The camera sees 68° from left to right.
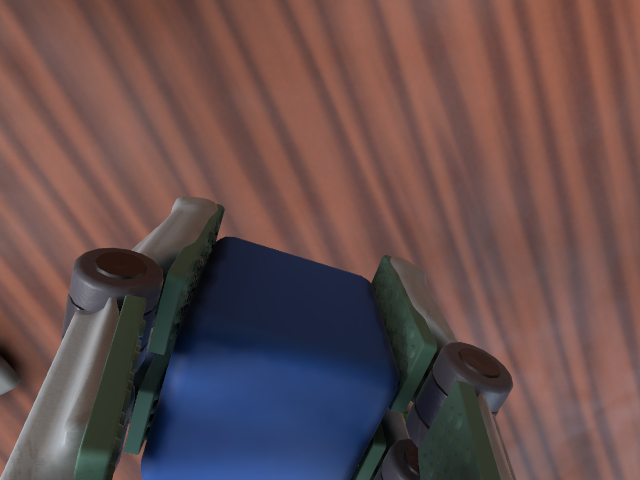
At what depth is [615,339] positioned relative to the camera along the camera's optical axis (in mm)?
239

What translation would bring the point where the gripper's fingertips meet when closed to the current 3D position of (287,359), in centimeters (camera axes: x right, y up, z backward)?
(0.5, 0.1, 3.5)

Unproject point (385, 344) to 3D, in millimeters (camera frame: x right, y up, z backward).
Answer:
(15, -25, -112)

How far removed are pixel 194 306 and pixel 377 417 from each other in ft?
0.15

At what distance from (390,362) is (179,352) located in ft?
0.15

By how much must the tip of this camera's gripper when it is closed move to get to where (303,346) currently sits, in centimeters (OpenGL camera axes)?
(0.8, 0.3, 3.3)

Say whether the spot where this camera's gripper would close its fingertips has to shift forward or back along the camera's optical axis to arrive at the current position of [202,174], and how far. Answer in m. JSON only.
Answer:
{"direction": "forward", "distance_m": 0.061}

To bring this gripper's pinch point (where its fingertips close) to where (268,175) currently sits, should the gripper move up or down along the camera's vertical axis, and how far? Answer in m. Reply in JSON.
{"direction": "up", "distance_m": 0.052}

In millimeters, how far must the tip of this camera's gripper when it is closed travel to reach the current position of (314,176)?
83

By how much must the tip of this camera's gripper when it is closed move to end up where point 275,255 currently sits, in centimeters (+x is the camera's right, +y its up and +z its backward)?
(-0.1, 2.1, -0.1)

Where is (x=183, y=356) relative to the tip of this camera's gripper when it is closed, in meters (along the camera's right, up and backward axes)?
(-0.017, 0.002, 0.036)

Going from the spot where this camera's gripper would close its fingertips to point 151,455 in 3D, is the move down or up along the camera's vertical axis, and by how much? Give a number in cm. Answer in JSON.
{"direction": "down", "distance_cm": 2.3}

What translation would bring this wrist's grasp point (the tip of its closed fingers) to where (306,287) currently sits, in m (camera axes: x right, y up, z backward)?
(0.008, 0.013, 0.010)

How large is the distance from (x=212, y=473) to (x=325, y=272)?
0.191ft

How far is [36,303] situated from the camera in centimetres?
21.2

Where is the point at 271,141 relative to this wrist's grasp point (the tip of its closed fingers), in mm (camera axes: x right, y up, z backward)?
(-8, 65, -58)

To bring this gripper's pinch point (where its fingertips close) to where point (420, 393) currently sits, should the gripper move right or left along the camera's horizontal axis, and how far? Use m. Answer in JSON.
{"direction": "right", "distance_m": 0.034}

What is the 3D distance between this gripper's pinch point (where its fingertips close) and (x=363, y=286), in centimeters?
2.7

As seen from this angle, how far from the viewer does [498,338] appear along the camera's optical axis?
0.23m

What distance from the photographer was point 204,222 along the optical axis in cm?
12.0
